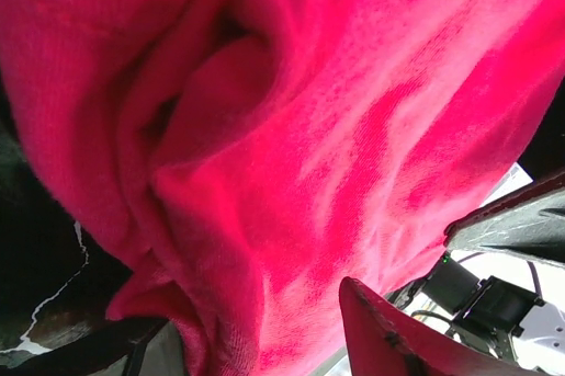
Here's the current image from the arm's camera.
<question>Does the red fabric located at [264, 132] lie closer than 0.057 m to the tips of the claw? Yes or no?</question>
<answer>no</answer>
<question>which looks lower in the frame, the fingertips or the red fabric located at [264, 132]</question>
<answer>the fingertips</answer>
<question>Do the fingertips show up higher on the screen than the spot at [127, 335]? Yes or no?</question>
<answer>yes</answer>
